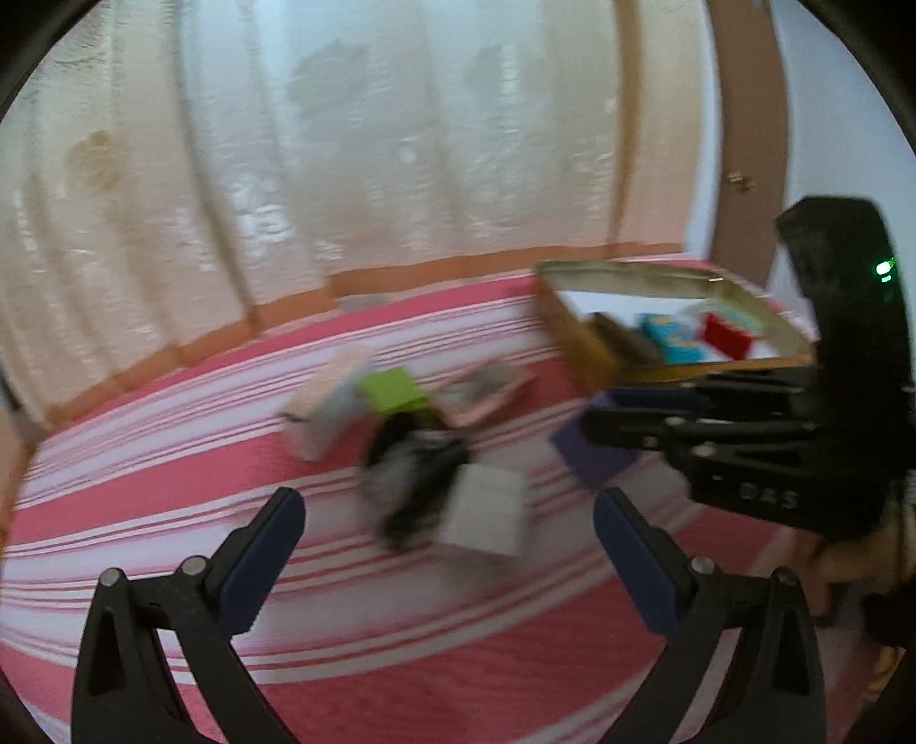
the white block seen at 485,513_width (inches) = 1.5
distance the white block seen at 485,513 to the pink striped cloth seen at 367,644 (inches) = 3.3
